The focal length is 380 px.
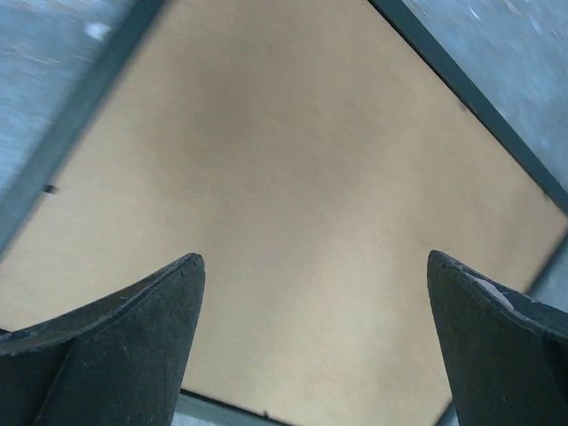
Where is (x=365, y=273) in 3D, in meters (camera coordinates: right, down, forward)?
(0.069, 0.052, 0.321)

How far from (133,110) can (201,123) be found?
0.04m

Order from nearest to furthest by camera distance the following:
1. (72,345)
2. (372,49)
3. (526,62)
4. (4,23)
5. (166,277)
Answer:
(72,345), (166,277), (4,23), (372,49), (526,62)

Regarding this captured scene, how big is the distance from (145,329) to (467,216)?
1.030 ft

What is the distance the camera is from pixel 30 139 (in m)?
0.23

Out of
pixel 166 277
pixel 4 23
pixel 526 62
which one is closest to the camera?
pixel 166 277

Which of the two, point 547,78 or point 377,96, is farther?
point 547,78

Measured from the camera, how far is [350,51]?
271 millimetres

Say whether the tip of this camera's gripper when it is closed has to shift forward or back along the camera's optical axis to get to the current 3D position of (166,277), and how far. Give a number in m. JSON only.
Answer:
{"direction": "back", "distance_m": 0.031}

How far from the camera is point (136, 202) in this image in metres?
0.26

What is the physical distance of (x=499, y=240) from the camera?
35.8 centimetres

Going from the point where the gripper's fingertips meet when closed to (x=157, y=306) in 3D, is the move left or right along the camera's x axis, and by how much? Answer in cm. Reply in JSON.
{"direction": "left", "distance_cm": 4.6}

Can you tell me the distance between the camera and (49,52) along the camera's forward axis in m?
0.23

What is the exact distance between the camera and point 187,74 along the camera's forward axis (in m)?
0.25

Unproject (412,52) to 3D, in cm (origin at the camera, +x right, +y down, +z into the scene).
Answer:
(9.8, -12.2, 28.4)

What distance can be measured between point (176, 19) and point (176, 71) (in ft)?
0.10

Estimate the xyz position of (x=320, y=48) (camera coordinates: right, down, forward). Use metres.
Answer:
(0.026, -0.114, 0.265)

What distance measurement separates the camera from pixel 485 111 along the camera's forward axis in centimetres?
31.3

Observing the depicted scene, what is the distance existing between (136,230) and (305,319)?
5.83 inches

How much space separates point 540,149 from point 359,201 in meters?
0.20

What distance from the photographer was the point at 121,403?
0.09 m

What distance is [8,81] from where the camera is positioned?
22.4 cm

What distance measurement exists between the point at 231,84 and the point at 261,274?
0.14 m

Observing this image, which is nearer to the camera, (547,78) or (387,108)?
(387,108)

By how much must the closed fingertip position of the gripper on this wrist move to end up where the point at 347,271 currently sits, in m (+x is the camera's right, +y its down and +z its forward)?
(0.041, 0.029, 0.167)

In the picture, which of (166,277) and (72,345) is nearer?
(72,345)

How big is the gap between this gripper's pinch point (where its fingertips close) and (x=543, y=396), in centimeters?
9.1
